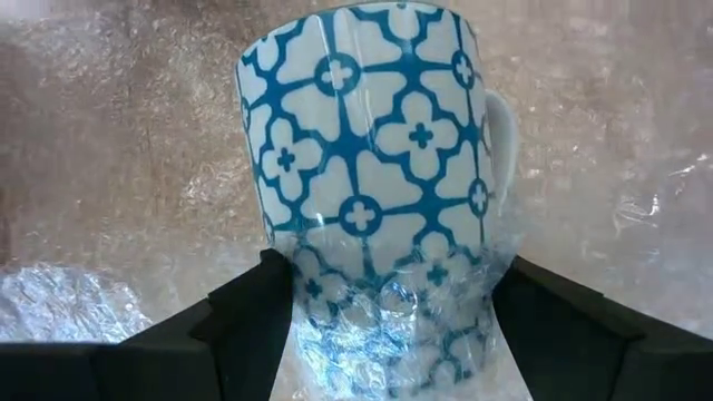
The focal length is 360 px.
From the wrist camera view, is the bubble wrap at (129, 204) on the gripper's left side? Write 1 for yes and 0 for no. 1
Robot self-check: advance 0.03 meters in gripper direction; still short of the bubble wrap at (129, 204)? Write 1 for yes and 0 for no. 1
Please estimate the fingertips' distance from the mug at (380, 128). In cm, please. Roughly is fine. About 4 centimeters
